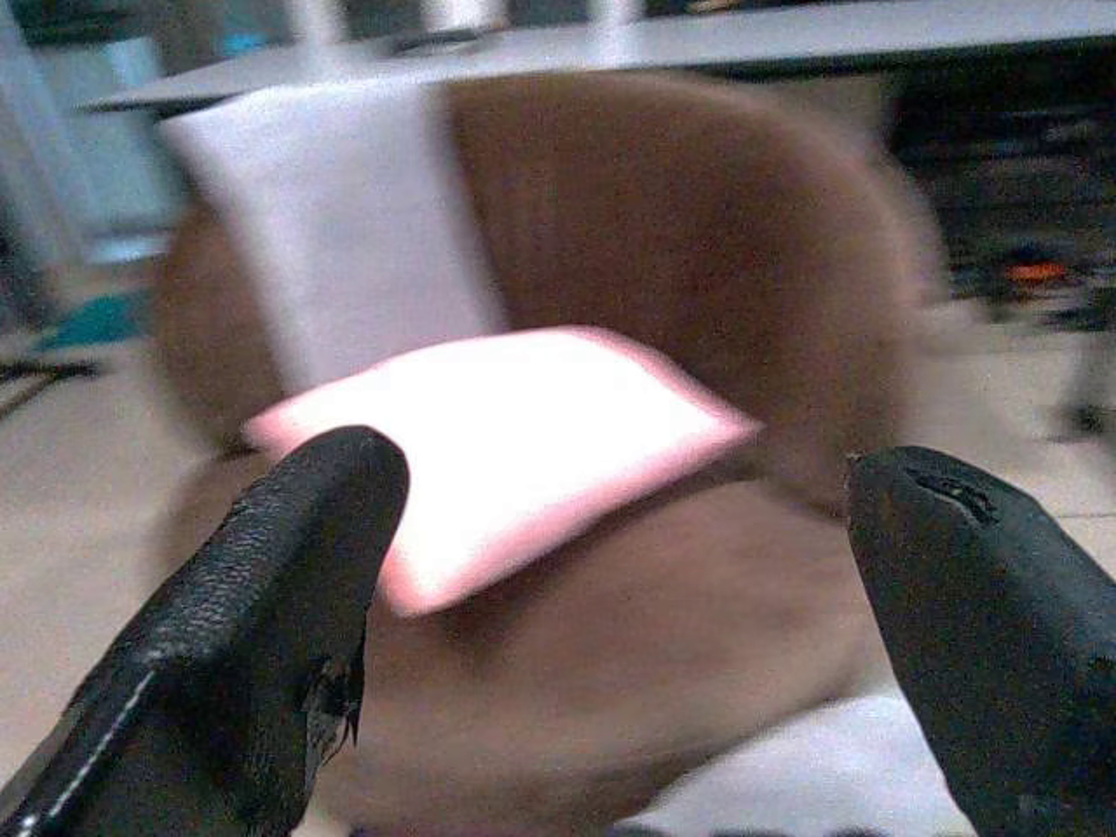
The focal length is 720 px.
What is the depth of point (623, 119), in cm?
85.8
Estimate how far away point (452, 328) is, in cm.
79.6
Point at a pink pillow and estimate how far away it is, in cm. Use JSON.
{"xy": [529, 435], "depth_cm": 63.0}
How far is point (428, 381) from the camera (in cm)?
67.4
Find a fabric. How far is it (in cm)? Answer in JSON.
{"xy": [351, 225], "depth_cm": 74.8}
